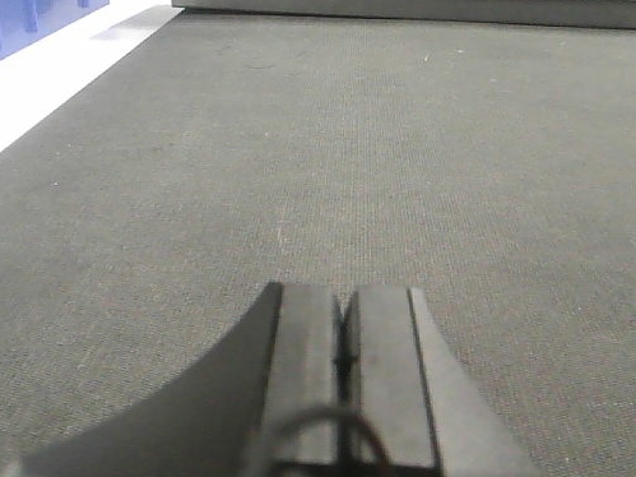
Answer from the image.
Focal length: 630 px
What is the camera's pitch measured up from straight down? Roughly 59 deg.
